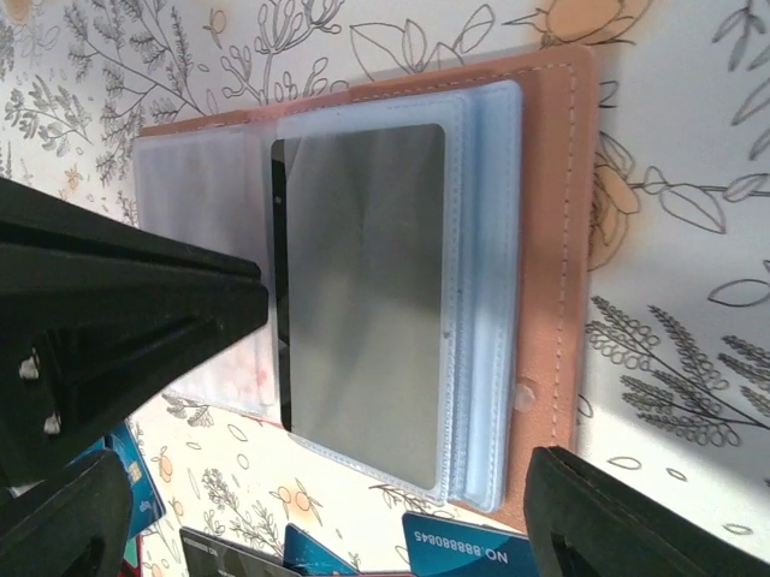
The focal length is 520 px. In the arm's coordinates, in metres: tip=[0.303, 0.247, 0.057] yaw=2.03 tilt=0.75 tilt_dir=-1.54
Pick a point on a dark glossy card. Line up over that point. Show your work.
Dark glossy card: pixel (362, 289)
Spot straight below the gripper: (433, 417)
Offset right in the image: about -0.020 m
Offset up in the image: about 0.029 m
Image right, in the arm's axes = (cos(yaw), sin(yaw)) = (cos(2.03), sin(2.03)) = (-0.443, 0.896)
Image up, in the arm's axes = (-sin(yaw), cos(yaw)) = (-0.896, -0.443)
Move = offset right * image right + offset up * image up = -0.020 * (-0.443, 0.896) + 0.029 * (-0.896, -0.443) = (-0.017, -0.031) m
Goal = tip + move = (0.303, 0.247) + (-0.017, -0.031) = (0.286, 0.216) m
Distance to move = sqrt((-0.017)^2 + (-0.031)^2) = 0.035 m
Already lined up (within 0.02 m)? 0.035 >= 0.02, so no
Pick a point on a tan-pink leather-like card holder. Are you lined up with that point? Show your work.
Tan-pink leather-like card holder: pixel (557, 216)
Spot straight below the gripper: (433, 417)
Offset right in the image: about 0.023 m
Offset up in the image: about 0.047 m
Image right, in the arm's axes = (cos(yaw), sin(yaw)) = (cos(2.03), sin(2.03)) = (-0.443, 0.896)
Image up, in the arm's axes = (-sin(yaw), cos(yaw)) = (-0.896, -0.443)
Move = offset right * image right + offset up * image up = 0.023 * (-0.443, 0.896) + 0.047 * (-0.896, -0.443) = (-0.052, 0.000) m
Goal = tip + move = (0.303, 0.247) + (-0.052, 0.000) = (0.251, 0.247) m
Distance to move = sqrt((-0.052)^2 + 0.000^2) = 0.052 m
Lined up (within 0.02 m)? 0.052 >= 0.02, so no
